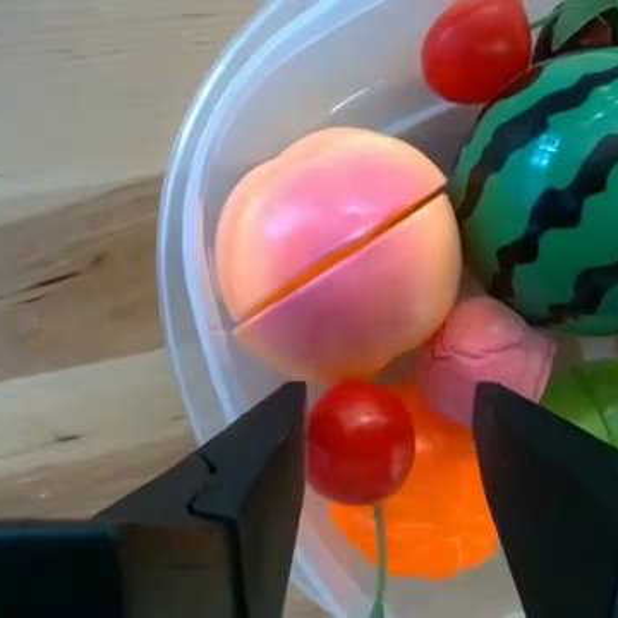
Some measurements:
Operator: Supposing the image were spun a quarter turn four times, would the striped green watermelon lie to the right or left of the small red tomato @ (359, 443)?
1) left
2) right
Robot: 2)
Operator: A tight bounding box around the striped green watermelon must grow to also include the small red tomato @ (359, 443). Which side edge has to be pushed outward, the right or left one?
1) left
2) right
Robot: 1)
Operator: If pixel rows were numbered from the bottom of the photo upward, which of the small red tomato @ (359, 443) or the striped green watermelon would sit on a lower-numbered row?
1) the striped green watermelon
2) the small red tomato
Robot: 2)
